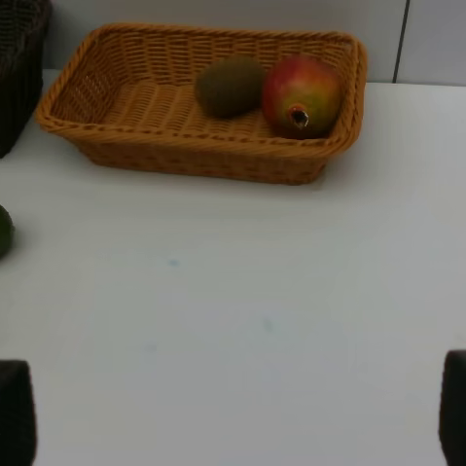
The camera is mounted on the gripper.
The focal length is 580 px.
How long is the orange-tan basket at 198,160 at its longest point?
[A] 29.8 cm
[B] 63.5 cm
[C] 135.4 cm
[D] 288.5 cm
[A]
How far back from the lens is the orange-tan basket at 198,160?
[A] 37.7 cm
[B] 54.6 cm
[B]
